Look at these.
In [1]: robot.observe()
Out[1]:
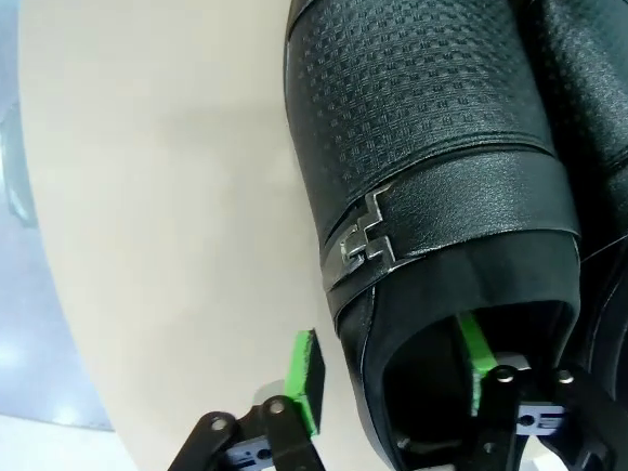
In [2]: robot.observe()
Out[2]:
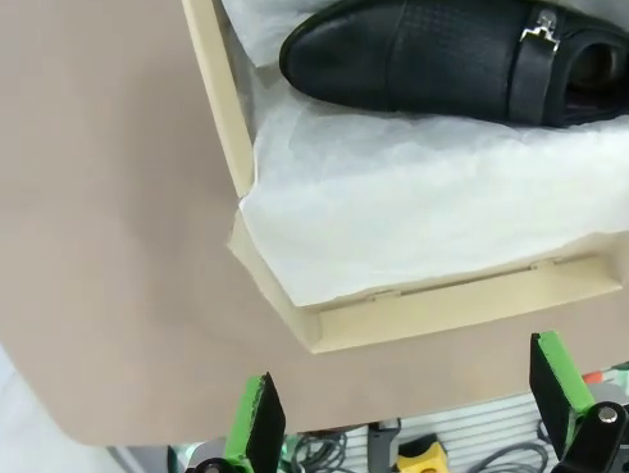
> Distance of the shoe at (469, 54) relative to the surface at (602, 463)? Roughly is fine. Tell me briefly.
It's about 10 inches.
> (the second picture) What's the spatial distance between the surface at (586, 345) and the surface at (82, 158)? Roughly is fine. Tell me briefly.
I get 24 inches.
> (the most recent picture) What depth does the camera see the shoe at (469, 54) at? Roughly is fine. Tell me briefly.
Depth: 10 inches.
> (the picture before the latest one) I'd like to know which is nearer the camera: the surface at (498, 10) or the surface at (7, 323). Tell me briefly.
That's the surface at (498, 10).
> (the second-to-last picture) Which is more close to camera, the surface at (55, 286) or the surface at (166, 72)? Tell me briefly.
The surface at (166, 72) is nearer the lens.
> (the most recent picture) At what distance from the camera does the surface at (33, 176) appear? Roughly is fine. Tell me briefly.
16 inches, roughly.
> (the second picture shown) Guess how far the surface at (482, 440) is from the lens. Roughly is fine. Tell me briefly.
Around 30 inches.
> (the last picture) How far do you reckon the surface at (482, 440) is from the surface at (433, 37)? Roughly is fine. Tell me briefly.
Looks like 30 inches.
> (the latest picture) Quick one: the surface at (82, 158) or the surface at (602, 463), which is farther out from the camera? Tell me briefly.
The surface at (82, 158) is further.
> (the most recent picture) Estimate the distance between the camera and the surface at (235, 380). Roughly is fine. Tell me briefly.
Close to 21 inches.
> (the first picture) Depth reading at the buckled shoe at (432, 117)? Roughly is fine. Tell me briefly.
4 inches or so.
